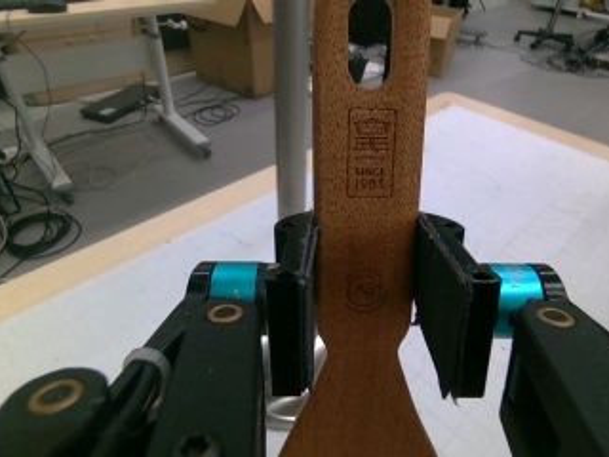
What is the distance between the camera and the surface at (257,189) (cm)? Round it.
55 cm
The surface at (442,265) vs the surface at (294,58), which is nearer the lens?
the surface at (442,265)
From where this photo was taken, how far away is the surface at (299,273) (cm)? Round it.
7 cm
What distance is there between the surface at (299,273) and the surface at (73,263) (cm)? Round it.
45 cm
